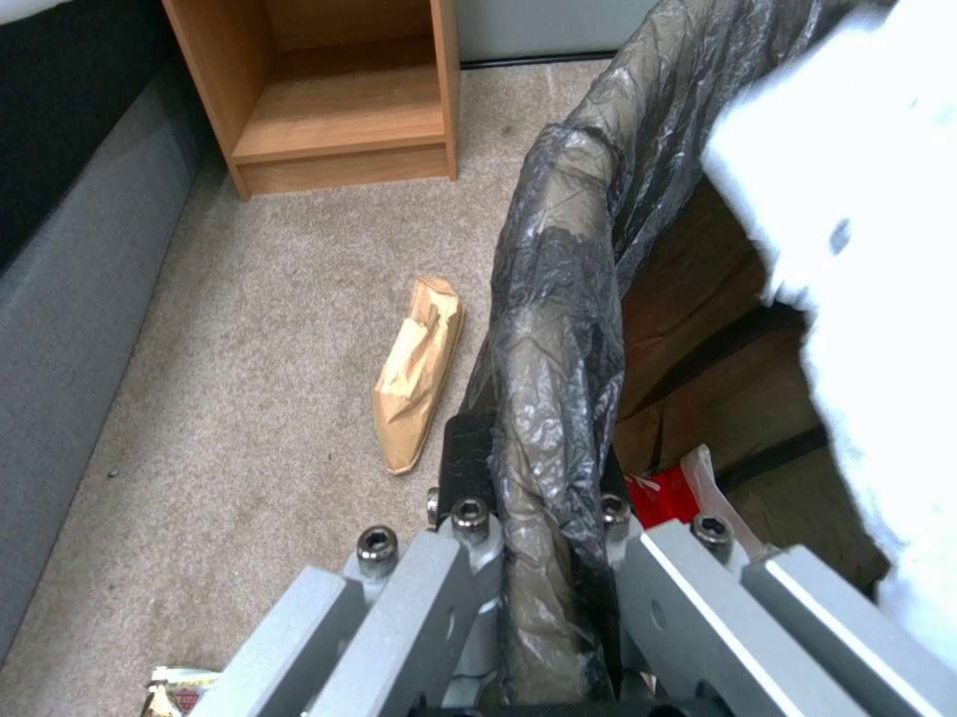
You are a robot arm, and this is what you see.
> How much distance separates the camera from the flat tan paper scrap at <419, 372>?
Approximately 0.545 m.
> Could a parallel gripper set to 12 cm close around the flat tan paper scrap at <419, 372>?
yes
